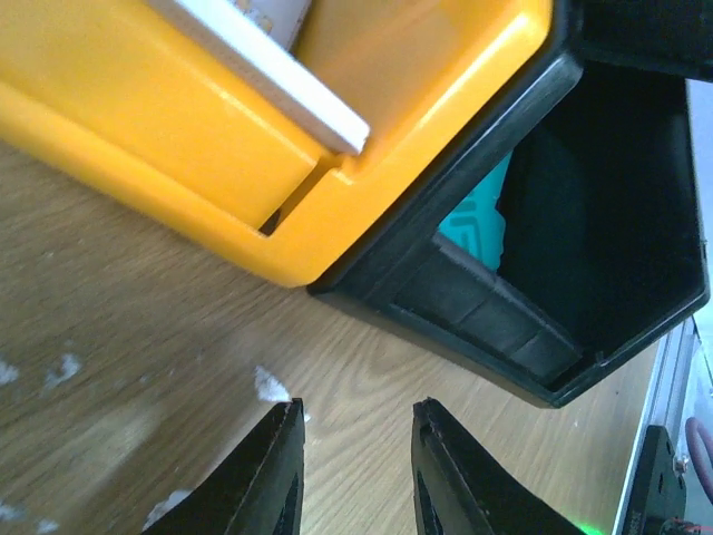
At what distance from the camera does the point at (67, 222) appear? 9.0 centimetres
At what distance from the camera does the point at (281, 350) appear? 12.1 centimetres
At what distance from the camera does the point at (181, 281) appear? 10.4 centimetres
